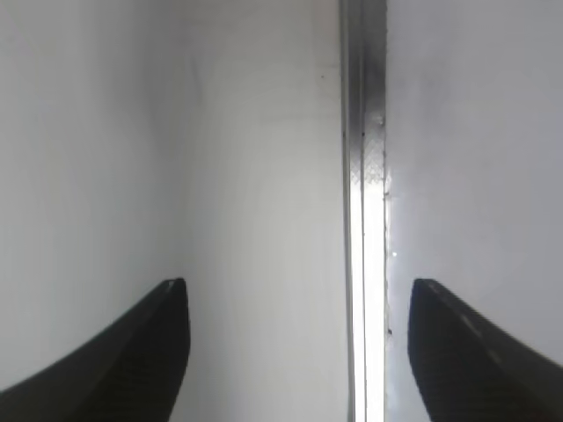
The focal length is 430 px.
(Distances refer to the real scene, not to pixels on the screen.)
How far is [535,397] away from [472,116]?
0.478 ft

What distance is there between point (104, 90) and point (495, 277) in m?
0.204

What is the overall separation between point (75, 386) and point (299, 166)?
14.8cm

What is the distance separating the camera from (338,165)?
0.664 feet

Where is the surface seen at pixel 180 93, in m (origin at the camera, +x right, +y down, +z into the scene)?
(-0.046, -0.047, 0.199)

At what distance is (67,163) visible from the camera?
21.3 centimetres

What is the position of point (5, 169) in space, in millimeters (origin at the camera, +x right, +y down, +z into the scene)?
(-136, -14, 216)

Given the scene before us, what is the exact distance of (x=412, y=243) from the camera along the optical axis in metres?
0.208

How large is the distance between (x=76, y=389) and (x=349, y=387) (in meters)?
0.197

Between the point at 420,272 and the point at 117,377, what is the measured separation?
0.545 ft

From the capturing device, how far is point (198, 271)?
8.86 inches

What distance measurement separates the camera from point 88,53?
0.644 feet

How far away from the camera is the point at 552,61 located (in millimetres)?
179

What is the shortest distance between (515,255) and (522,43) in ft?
0.312

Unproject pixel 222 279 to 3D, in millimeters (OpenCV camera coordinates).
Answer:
(-31, 43, 225)

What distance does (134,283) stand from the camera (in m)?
0.230

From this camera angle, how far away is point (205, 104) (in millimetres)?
199

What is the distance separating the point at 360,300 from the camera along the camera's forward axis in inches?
8.58
